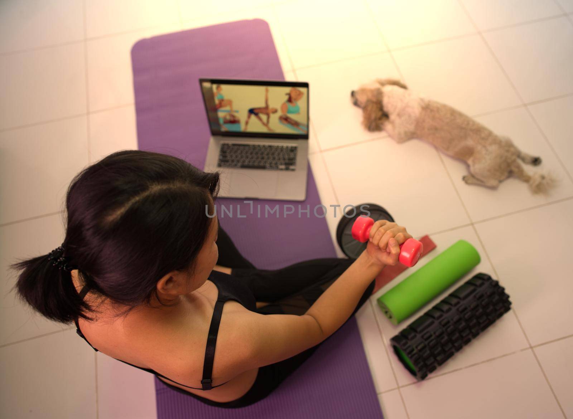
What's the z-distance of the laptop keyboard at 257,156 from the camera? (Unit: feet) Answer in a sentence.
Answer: The camera sees the laptop keyboard at 257,156 at a depth of 5.8ft.
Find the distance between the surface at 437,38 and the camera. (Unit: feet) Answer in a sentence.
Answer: The surface at 437,38 is at a depth of 6.9ft.
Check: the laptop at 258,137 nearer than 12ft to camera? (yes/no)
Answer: Yes.
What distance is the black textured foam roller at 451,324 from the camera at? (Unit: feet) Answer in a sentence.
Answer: The range from the camera to the black textured foam roller at 451,324 is 4.9ft.
